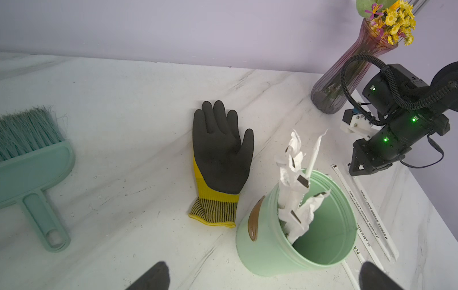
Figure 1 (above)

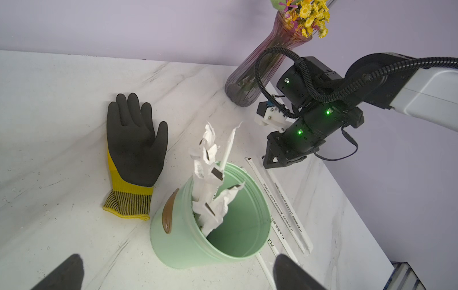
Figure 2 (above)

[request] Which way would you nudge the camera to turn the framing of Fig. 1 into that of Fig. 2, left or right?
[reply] Right.
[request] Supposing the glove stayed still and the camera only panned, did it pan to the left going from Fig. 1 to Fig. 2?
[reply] No.
